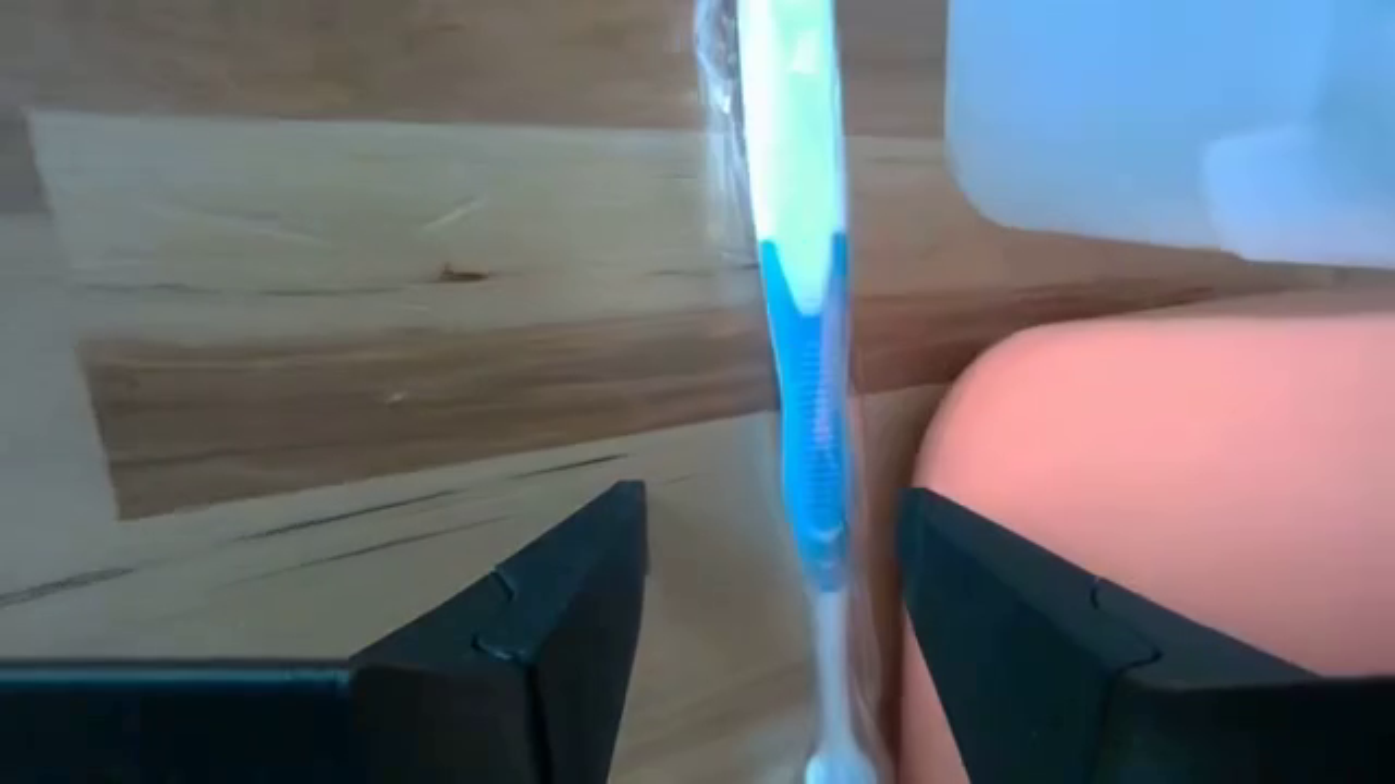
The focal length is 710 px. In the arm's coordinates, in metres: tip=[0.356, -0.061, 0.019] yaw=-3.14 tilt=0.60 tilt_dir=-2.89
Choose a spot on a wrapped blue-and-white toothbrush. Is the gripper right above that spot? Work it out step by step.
Wrapped blue-and-white toothbrush: at (801, 327)
Where the gripper would land: (734, 503)
Gap right in the image ≈ 0.006 m
Gap up in the image ≈ 0.030 m
Image right, in the arm's axes = (cos(yaw), sin(yaw)) = (cos(-3.14), sin(-3.14)) = (-1.000, -0.002)
Image up, in the arm's axes = (-sin(yaw), cos(yaw)) = (0.002, -1.000)
Move = gap right · image right + gap up · image up = 0.006 · (-1.000, -0.002) + 0.030 · (0.002, -1.000) = (-0.006, -0.030) m
New position = tip + move = (0.356, -0.061) + (-0.006, -0.030) = (0.350, -0.091) m
Length of the move = √((-0.006)² + (-0.030)²) = 0.031 m
Lined up (within 0.02 m)? 0.031 ≥ 0.02, so no
